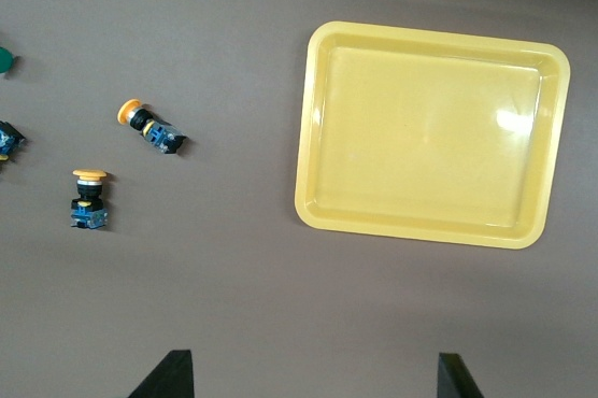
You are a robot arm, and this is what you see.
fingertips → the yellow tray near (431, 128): 44.9 cm.
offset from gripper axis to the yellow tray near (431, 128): Right 12.9 cm, up 12.3 cm.
